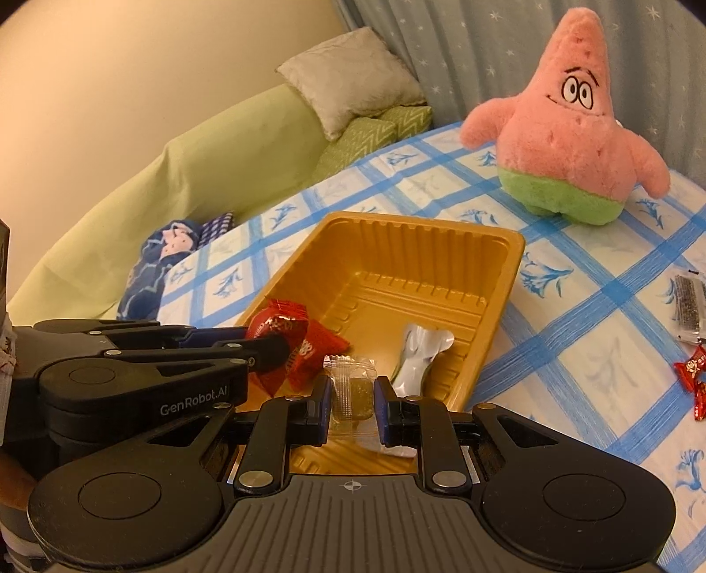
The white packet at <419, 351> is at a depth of 25.6 cm.
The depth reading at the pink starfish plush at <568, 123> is 22.3 cm.
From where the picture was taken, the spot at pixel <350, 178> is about 54.3 cm away.
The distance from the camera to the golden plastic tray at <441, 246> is 29.5 cm.
